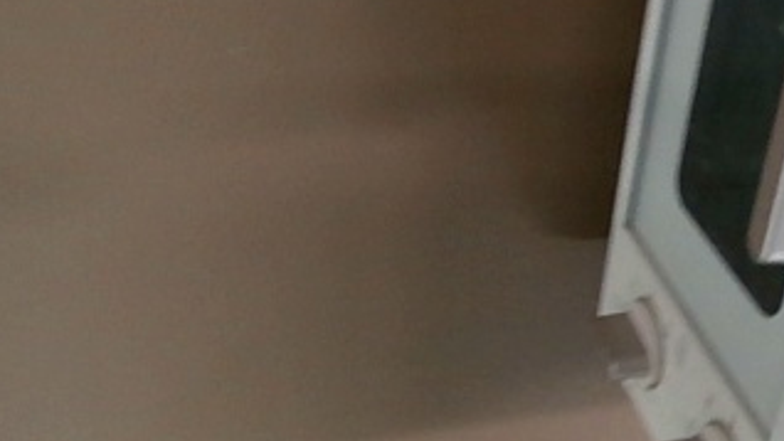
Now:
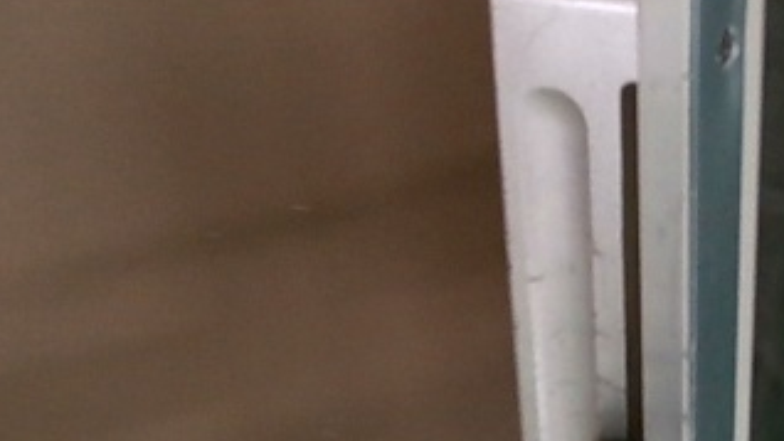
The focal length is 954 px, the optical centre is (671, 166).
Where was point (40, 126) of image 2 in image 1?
out of view
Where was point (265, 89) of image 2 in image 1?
out of view
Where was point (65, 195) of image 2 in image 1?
out of view
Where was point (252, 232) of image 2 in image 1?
out of view
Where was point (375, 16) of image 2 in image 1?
out of view
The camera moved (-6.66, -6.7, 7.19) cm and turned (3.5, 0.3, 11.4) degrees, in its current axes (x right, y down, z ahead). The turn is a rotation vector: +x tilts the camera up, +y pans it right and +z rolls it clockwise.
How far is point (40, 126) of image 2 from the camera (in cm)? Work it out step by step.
Same point in image 1: out of view, so can't triangulate
Depth by eye ≈ 21.1 cm
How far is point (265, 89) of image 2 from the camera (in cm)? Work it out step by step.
Same point in image 1: out of view, so can't triangulate
Depth by eye ≈ 23.2 cm
